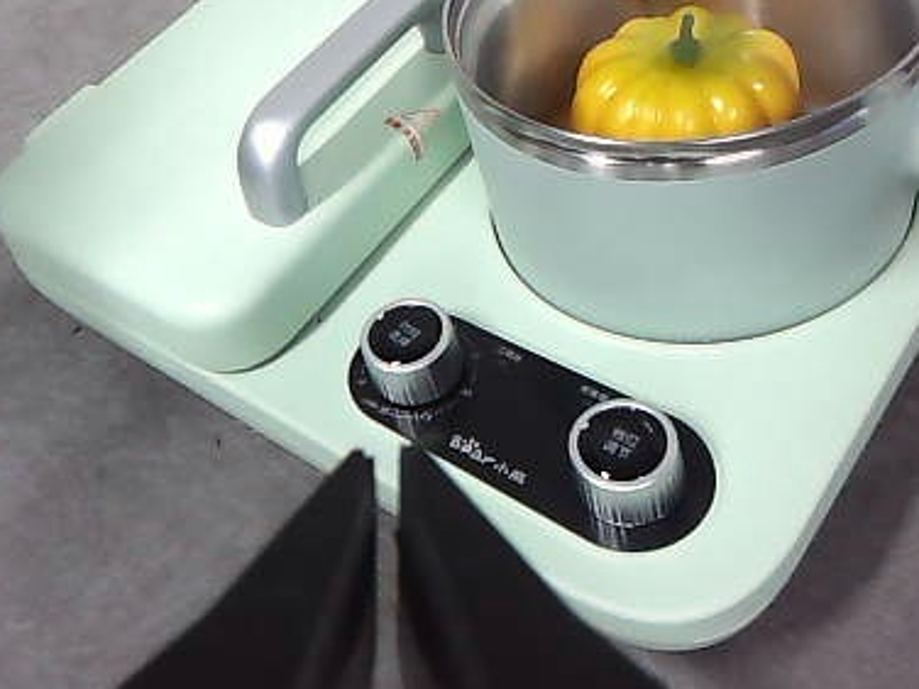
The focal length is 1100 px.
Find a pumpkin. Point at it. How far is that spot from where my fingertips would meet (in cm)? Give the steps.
Where the fingertips would meet: at (390, 486), depth ≈ 12.3 cm
Pumpkin: at (685, 79), depth ≈ 38.9 cm
Ahead = object depth - fingertip depth = 38.9 - 12.3 = 26.6 cm
Right of the fingertips ≈ 10.6 cm
Down from the fingertips ≈ -8.0 cm
Total distance = sqrt(ahead^2 + right^2 + down^2) = sqrt(26.6^2 + 10.6^2 + (-8.0)^2) = 29.7 cm
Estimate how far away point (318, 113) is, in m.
0.410
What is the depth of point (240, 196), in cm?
43.1
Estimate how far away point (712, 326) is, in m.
0.366
